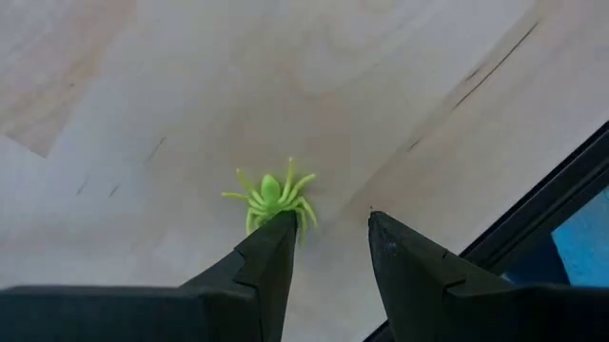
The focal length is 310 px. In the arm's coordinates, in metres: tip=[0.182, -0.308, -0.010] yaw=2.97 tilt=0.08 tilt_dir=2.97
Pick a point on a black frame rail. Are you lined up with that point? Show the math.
Black frame rail: at (542, 203)
Going straight down, the gripper lands at: (334, 225)
Offset right in the image ≈ 0.077 m
Offset up in the image ≈ 0.006 m
Image right, in the arm's axes = (cos(yaw), sin(yaw)) = (cos(2.97), sin(2.97)) = (-0.985, 0.171)
Image up, in the arm's axes = (-sin(yaw), cos(yaw)) = (-0.171, -0.985)
Move = offset right × image right + offset up × image up = 0.077 × (-0.985, 0.171) + 0.006 × (-0.171, -0.985) = (-0.077, 0.007) m
New position = tip + move = (0.182, -0.308) + (-0.077, 0.007) = (0.105, -0.301) m
Length of the move = √((-0.077)² + 0.007²) = 0.077 m
Lined up (within 0.02 m)? 0.077 ≥ 0.02, so no
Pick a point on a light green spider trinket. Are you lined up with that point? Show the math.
Light green spider trinket: at (271, 196)
Going straight down, the gripper lands at: (334, 225)
Offset right in the image ≈ -0.022 m
Offset up in the image ≈ 0.014 m
Image right, in the arm's axes = (cos(yaw), sin(yaw)) = (cos(2.97), sin(2.97)) = (-0.985, 0.171)
Image up, in the arm's axes = (-sin(yaw), cos(yaw)) = (-0.171, -0.985)
Move = offset right × image right + offset up × image up = -0.022 × (-0.985, 0.171) + 0.014 × (-0.171, -0.985) = (0.019, -0.018) m
New position = tip + move = (0.182, -0.308) + (0.019, -0.018) = (0.201, -0.326) m
Length of the move = √(0.019² + (-0.018)²) = 0.026 m
Lined up (within 0.02 m)? 0.026 ≥ 0.02, so no
